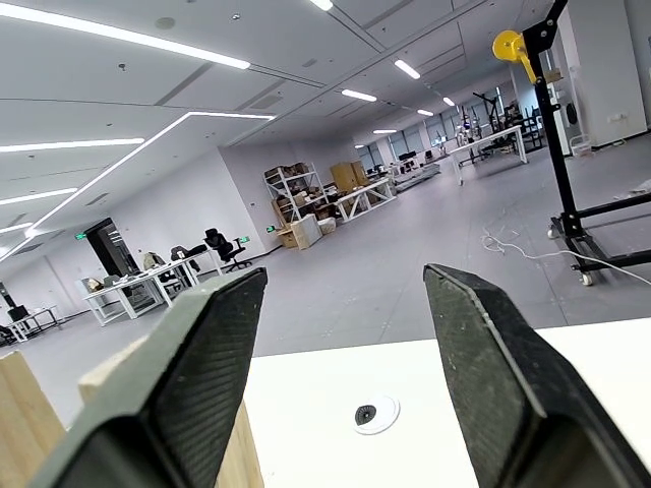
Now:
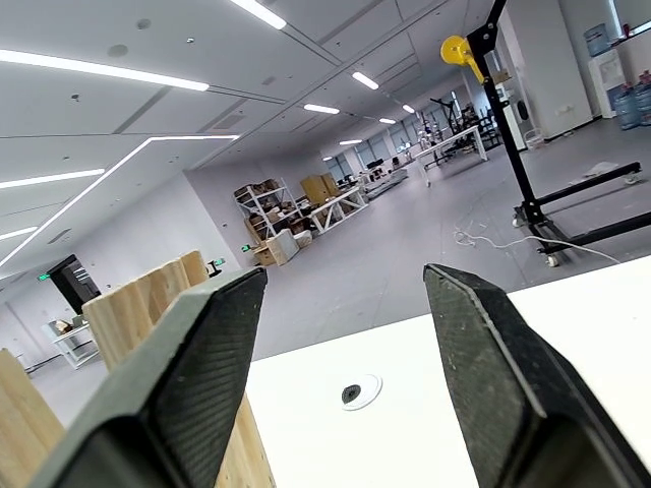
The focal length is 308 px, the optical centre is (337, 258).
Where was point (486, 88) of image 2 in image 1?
[537, 89]
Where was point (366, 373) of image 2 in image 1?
[383, 395]
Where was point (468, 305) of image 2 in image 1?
on the gripper
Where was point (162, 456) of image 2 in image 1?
on the gripper
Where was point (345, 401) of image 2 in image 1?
[358, 422]
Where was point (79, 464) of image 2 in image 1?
on the gripper
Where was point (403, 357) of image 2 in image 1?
[422, 382]
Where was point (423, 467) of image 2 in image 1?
out of view
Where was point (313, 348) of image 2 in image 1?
[330, 353]
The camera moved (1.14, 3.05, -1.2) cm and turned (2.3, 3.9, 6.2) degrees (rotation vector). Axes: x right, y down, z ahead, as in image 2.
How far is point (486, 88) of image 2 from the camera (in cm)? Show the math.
Match in image 1: (537, 89)
Lens distortion: small
Corrected for the turn = (537, 89) rotated by (-2.3, -3.9, -6.2) degrees = (487, 93)
Parallax in y = 93 − 88 = 5 px, too small to triangulate
Estimated depth ≈ 175.9 cm
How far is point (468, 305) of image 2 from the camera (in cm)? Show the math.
Match in image 1: it moves with the camera, so can't triangulate
Estimated depth ≈ 7.0 cm
